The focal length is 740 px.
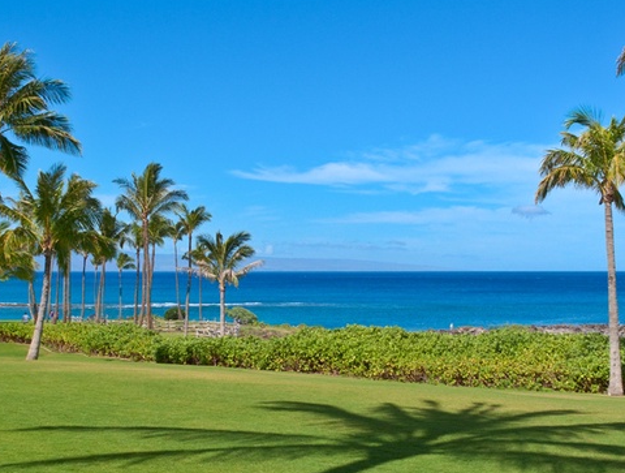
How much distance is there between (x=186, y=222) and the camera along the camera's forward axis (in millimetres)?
53675

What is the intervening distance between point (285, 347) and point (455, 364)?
246 inches

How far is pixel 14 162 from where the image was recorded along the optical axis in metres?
25.9

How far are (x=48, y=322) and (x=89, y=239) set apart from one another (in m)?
15.8

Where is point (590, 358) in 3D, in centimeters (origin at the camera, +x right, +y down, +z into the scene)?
(756, 335, 2062)

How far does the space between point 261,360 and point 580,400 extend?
12.0 metres

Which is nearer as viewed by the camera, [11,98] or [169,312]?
[11,98]

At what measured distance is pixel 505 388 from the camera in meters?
20.7

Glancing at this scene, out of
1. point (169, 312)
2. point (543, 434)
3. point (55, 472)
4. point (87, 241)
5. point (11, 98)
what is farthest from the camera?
point (169, 312)

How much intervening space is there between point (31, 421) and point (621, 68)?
20362 mm

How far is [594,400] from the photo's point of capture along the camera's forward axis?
1722 centimetres

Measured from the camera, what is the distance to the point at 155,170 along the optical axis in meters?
44.5

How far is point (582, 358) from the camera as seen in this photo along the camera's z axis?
20803 millimetres

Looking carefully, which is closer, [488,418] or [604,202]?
[488,418]

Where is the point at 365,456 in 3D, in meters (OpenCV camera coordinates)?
(0.71, 3.00, 10.09)

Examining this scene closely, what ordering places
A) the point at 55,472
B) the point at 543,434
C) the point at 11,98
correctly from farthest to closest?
the point at 11,98 → the point at 543,434 → the point at 55,472

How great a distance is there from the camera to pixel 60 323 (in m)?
40.3

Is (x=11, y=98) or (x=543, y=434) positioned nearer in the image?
(x=543, y=434)

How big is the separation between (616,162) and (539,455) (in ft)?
37.9

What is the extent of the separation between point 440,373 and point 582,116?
325 inches

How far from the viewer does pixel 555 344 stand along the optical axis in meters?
21.9

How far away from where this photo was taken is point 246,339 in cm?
2712

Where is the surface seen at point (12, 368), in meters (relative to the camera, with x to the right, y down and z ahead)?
(-8.26, 3.62, 19.89)
